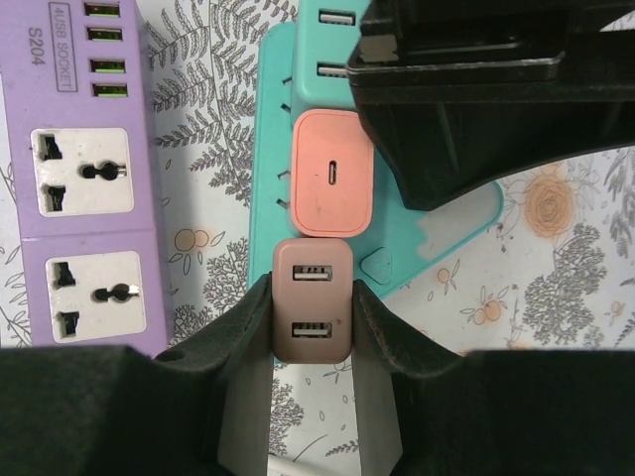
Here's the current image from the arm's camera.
The distance between the lens and the spot at (211, 234) is 19.5 centimeters.
Looking at the spot at (565, 27) and the spot at (229, 395), the one further back is the spot at (565, 27).
Seen from the camera, the spot at (235, 121) lies at a depth of 19.7 centimeters.
